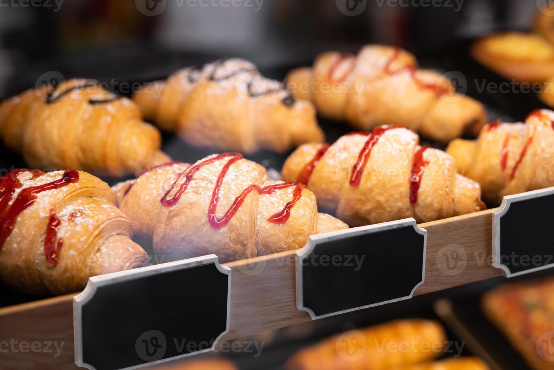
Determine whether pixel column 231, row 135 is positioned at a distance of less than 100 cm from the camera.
yes

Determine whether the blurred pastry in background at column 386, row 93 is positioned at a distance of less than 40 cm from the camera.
no

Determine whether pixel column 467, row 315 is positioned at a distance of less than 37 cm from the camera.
no

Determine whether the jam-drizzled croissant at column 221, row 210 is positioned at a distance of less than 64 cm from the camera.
yes

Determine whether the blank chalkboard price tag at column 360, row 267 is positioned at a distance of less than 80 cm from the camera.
yes

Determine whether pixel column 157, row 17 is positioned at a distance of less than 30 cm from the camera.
no

